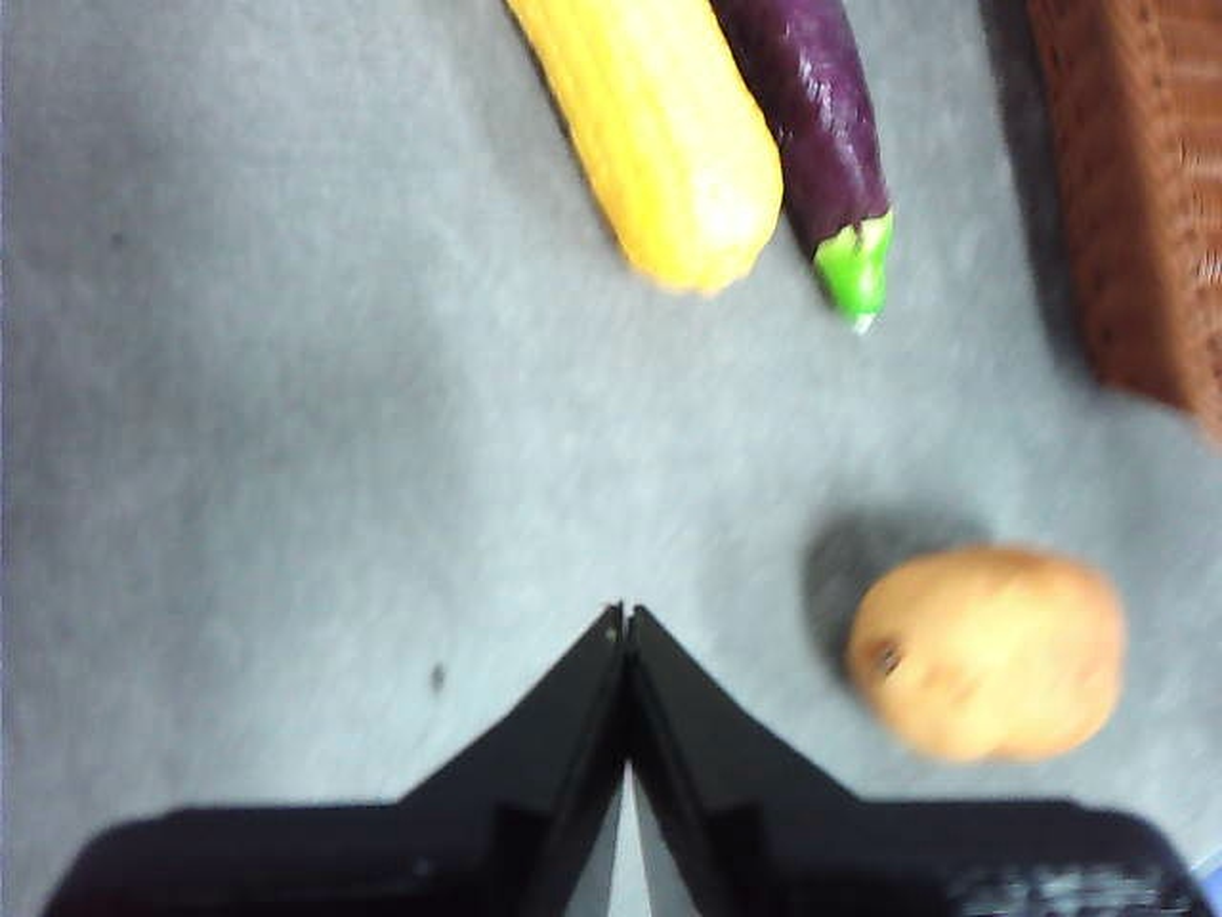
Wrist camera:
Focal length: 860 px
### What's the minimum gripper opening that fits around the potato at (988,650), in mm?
I'd say 57 mm.

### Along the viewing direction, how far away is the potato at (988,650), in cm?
That's 21.8 cm.

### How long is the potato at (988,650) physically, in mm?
That's around 80 mm.

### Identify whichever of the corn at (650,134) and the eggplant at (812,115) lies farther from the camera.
the eggplant

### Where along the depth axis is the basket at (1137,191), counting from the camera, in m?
Its depth is about 0.307 m.

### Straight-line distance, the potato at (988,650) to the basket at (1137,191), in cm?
19.0 cm or so.

